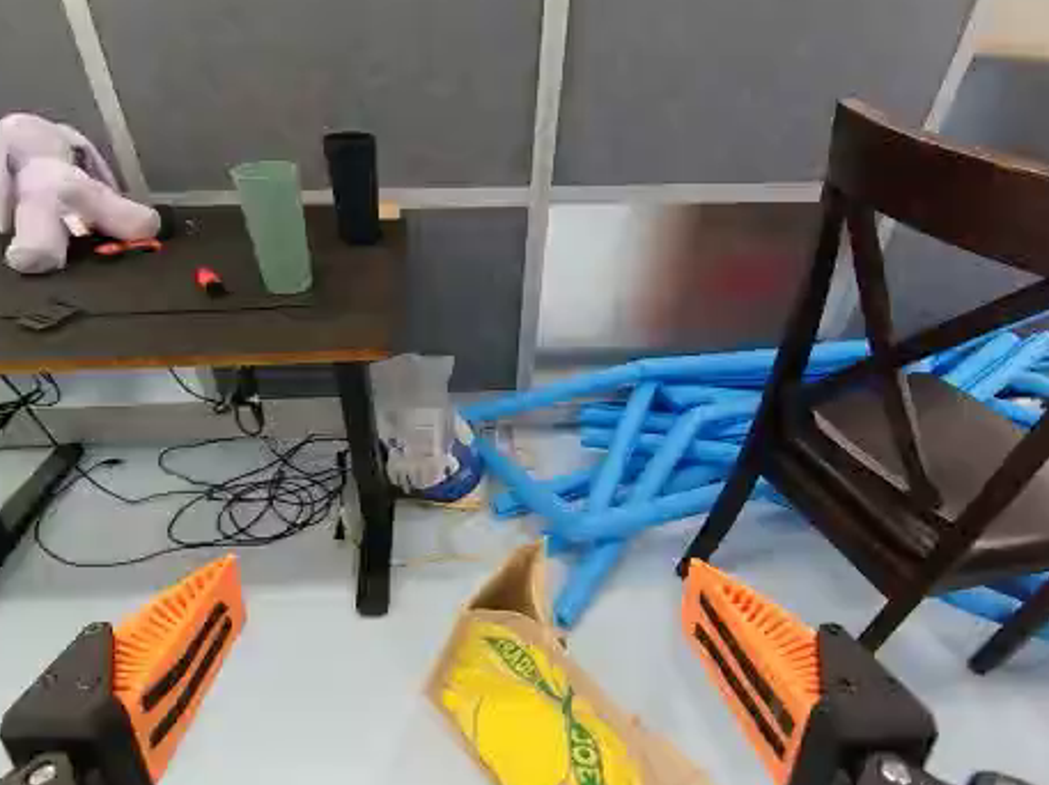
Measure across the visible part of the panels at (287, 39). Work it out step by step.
Real size: about 77.5 cm
Opposite edges: (102, 39), (538, 39)
Size in pixels = 538 - 102 = 436 px
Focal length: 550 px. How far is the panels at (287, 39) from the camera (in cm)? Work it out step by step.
Distance from the camera = focal length * real size / size in pixels = 550 * 77.5 / 436 = 97.8 cm
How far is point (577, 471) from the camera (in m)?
1.376
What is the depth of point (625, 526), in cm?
112.9
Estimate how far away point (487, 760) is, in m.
0.883
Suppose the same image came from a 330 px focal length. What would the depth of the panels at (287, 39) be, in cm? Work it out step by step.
Distance from the camera = focal length * real size / size in pixels = 330 * 77.5 / 436 = 58.7 cm
